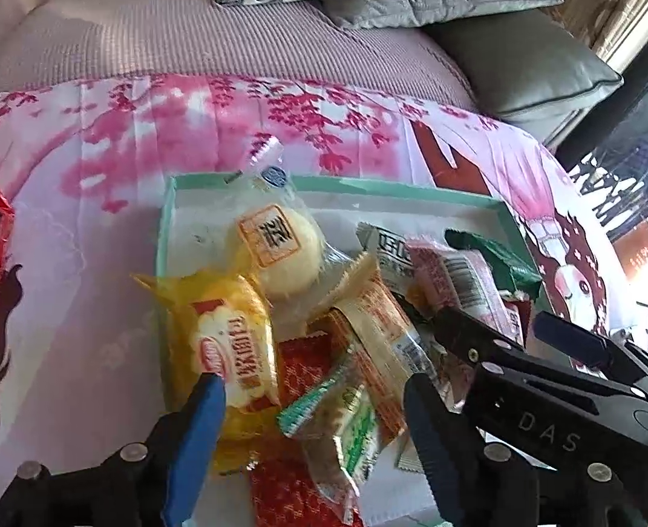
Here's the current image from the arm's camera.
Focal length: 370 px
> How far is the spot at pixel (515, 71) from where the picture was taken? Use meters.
0.477
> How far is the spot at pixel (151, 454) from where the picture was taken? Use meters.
0.070
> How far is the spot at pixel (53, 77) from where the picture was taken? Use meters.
0.288
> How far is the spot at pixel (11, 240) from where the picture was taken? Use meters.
0.188
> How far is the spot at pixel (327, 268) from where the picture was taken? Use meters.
0.216
